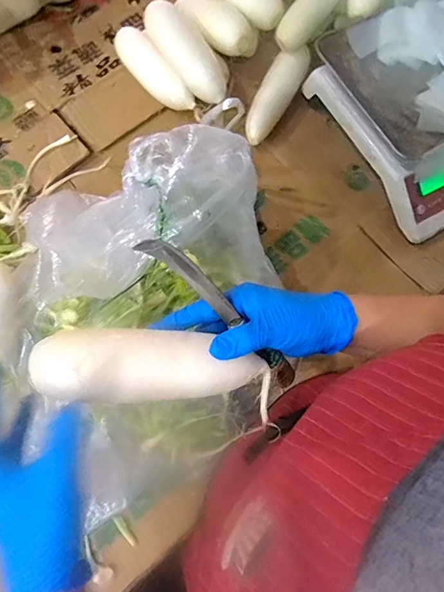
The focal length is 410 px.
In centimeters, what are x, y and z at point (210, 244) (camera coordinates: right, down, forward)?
(-1.4, -6.0, 47.9)

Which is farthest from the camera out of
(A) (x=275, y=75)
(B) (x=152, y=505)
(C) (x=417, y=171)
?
(A) (x=275, y=75)

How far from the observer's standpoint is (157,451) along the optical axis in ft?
1.67

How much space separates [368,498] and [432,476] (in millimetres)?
40

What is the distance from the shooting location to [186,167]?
439mm

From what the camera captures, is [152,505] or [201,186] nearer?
[201,186]

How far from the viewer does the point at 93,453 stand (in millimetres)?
487

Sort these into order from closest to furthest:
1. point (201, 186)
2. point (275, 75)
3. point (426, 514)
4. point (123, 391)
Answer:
point (426, 514)
point (123, 391)
point (201, 186)
point (275, 75)

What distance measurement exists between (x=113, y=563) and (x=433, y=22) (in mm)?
831

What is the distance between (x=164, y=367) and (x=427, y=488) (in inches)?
7.38

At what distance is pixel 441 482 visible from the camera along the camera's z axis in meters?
0.22

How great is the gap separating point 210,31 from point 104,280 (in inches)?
17.50

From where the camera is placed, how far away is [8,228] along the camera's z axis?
0.59 metres

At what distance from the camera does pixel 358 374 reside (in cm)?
31.0

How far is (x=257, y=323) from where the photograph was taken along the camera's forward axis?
0.33 meters

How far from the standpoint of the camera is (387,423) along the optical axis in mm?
264

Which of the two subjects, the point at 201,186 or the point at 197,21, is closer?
the point at 201,186

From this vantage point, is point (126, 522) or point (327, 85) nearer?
point (126, 522)

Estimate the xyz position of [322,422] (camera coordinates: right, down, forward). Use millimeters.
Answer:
(72, 90, 288)

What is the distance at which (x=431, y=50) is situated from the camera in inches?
22.74

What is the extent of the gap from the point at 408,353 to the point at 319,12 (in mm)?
568

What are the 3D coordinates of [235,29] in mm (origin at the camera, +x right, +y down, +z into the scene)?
(20, -394, 603)

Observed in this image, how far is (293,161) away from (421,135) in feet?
0.62
